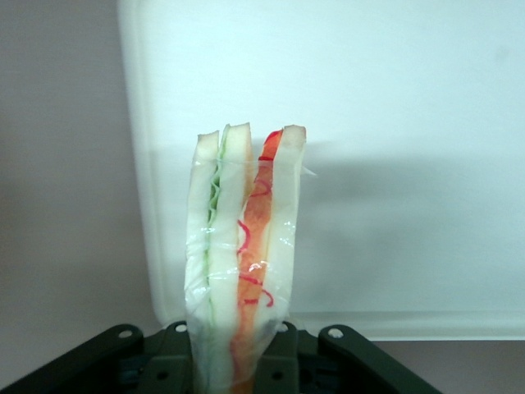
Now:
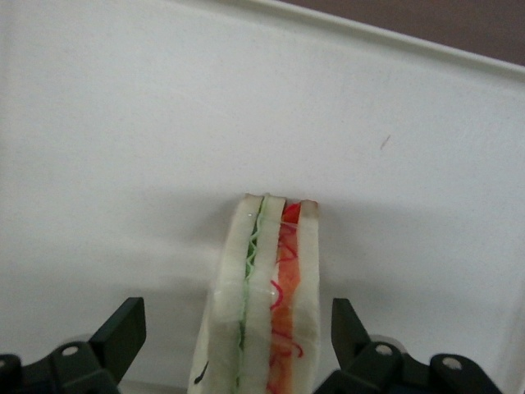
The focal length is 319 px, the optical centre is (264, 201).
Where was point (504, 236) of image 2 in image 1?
out of view
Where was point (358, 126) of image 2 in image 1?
[481, 49]
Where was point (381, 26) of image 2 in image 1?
out of view
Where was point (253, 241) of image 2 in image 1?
moved
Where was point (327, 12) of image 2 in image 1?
out of view
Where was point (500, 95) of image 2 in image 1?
out of view
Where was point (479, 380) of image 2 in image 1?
on the gripper
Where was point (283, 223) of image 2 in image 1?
moved
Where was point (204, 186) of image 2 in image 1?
[349, 135]
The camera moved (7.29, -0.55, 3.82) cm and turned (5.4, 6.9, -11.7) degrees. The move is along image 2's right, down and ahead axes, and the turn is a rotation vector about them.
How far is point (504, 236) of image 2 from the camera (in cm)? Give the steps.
Same point in image 1: out of view, so can't triangulate
Depth ≈ 20.6 cm
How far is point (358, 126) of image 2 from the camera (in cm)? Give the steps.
Same point in image 1: (481, 49)
Lens distortion: small
Without the rotation = (481, 49) rotated by (-5.4, -6.9, 11.7) degrees = (443, 132)
Parallax in x = 443 - 358 = 85 px
Pixels from centre = 443 - 264 = 179 px
Depth = (focal length · move right - pixels from centre · move ahead) / parallax = (319 · 7.29 - 179 · 3.82) / 85 = (2325.51 - 683.78) / 85 = 1641.73 / 85 = 19.3 cm
